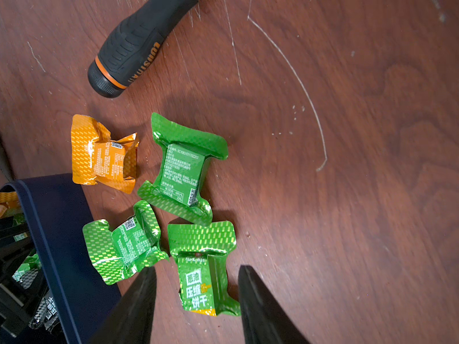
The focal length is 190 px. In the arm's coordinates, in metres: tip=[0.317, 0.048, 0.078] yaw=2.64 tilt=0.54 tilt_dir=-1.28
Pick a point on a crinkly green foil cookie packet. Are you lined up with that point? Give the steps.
Crinkly green foil cookie packet: at (124, 250)
Spot straight below the gripper: (232, 233)
Offset right in the image ~ -0.104 m
Offset up in the image ~ -0.031 m
Image right, in the arm's axes = (cos(yaw), sin(yaw)) = (cos(2.64), sin(2.64)) = (-0.877, 0.481)
Image up, in the arm's axes = (-sin(yaw), cos(yaw)) = (-0.481, -0.877)
Move = offset right * image right + offset up * image up = -0.104 * (-0.877, 0.481) + (-0.031) * (-0.481, -0.877) = (0.106, -0.023) m
Goal = tip + move = (0.317, 0.048) + (0.106, -0.023) = (0.423, 0.025) m
Distance to move = sqrt(0.106**2 + (-0.023)**2) = 0.108 m
Lined up (within 0.02 m)? 0.108 >= 0.02, so no
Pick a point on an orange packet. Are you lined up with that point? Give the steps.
Orange packet: at (103, 158)
Spot straight below the gripper: (232, 233)
Offset right in the image ~ -0.125 m
Offset up in the image ~ 0.052 m
Image right, in the arm's axes = (cos(yaw), sin(yaw)) = (cos(2.64), sin(2.64)) = (-0.877, 0.481)
Image up, in the arm's axes = (-sin(yaw), cos(yaw)) = (-0.481, -0.877)
Move = offset right * image right + offset up * image up = -0.125 * (-0.877, 0.481) + 0.052 * (-0.481, -0.877) = (0.085, -0.106) m
Goal = tip + move = (0.317, 0.048) + (0.085, -0.106) = (0.402, -0.058) m
Distance to move = sqrt(0.085**2 + (-0.106)**2) = 0.136 m
Lined up (within 0.02 m)? 0.136 >= 0.02, so no
